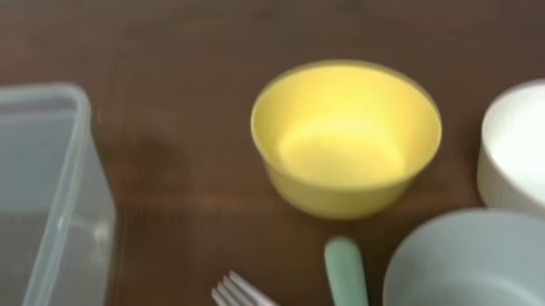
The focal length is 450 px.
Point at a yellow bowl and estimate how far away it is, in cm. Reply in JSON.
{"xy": [344, 116], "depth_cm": 34.2}
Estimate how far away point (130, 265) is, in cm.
29.4
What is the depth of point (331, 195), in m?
0.267
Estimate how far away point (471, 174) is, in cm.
31.0
